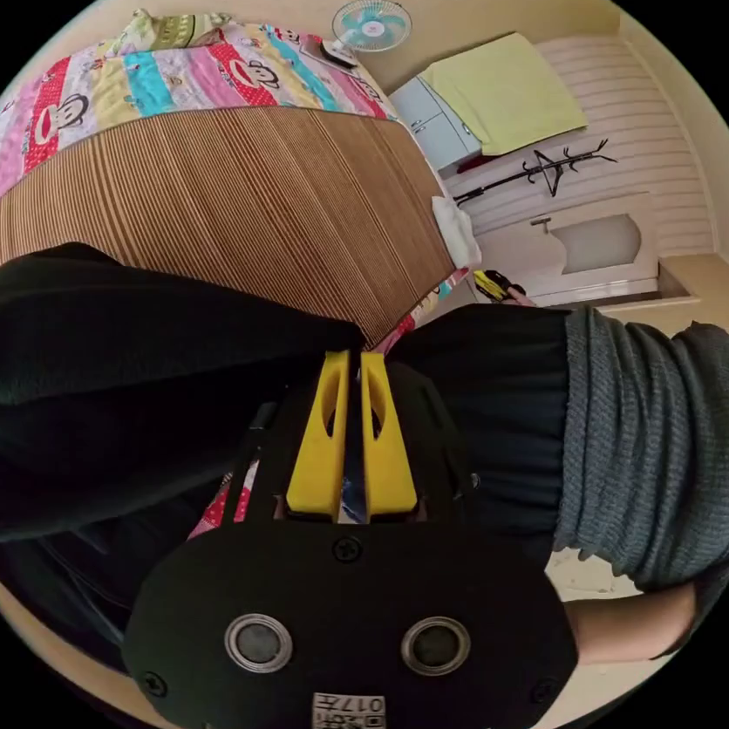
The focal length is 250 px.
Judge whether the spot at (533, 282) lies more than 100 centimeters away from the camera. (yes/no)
yes
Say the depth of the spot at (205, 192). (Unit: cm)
~36.0 centimeters
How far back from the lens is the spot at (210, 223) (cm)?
~37.7 centimeters
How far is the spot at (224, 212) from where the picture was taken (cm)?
~39.3 centimeters
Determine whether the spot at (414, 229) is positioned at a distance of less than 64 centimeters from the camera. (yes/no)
no
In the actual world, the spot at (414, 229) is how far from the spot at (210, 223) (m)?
~0.682 meters
